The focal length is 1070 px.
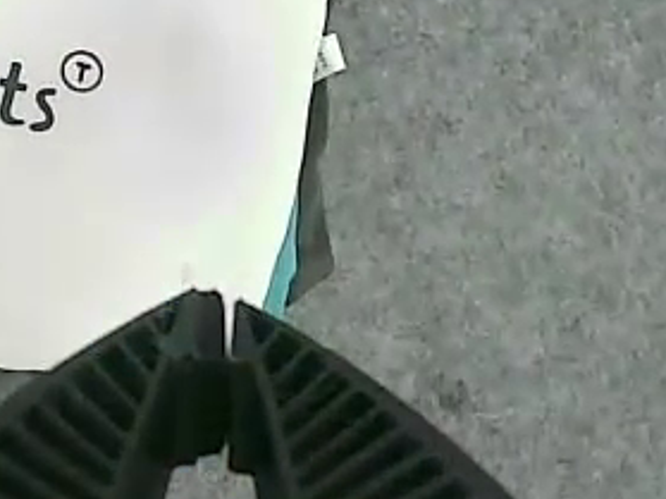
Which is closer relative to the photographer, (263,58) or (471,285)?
(263,58)

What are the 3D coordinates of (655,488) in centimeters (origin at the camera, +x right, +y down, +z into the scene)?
(12.5, 9.2, 43.6)

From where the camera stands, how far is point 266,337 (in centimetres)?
12.8

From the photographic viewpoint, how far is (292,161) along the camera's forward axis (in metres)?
0.304

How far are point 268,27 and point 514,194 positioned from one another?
15.3 centimetres

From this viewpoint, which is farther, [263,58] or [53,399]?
[263,58]

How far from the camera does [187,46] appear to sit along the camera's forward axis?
11.94 inches

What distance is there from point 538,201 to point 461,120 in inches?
1.79

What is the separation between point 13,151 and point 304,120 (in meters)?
0.081

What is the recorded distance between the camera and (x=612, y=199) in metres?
0.445

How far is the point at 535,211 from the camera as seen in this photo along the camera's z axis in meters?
0.426

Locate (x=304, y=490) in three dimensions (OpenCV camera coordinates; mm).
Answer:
(-3, 22, 101)

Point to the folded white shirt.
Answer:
[58, 122]

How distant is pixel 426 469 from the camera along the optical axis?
4.08 inches

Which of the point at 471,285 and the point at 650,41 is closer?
the point at 471,285

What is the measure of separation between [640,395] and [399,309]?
114 mm

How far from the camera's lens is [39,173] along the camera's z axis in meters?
0.291

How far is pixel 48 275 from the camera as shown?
29.0 cm
